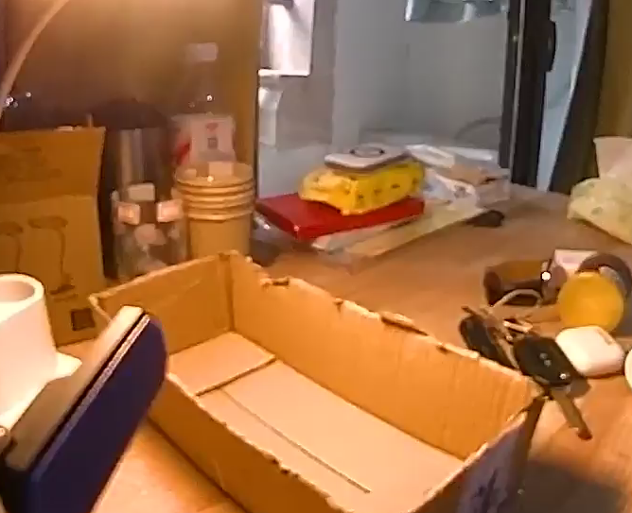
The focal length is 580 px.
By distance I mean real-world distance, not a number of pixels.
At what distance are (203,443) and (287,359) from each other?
0.464 ft

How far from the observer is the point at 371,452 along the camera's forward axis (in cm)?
33.2

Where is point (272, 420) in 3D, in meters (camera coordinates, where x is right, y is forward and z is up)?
(-0.030, 0.362, -0.106)

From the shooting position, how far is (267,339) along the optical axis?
0.430 meters

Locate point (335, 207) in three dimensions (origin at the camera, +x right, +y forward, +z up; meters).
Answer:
(0.022, 0.662, 0.056)

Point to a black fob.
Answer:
(523, 358)

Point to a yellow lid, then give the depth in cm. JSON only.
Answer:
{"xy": [594, 297], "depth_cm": 43.2}

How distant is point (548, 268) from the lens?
0.495 meters

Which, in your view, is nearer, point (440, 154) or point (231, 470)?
point (231, 470)

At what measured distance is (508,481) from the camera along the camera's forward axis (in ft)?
0.879

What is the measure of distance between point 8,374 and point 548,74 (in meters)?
1.359

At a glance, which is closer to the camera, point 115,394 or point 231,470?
point 115,394

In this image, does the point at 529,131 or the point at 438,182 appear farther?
the point at 529,131

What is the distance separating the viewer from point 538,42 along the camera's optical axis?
1235mm

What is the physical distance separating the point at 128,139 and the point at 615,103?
1.134 m

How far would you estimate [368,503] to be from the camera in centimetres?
29.2

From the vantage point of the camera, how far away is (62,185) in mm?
392

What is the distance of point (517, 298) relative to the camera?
50.3 cm

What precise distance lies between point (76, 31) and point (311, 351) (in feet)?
1.171
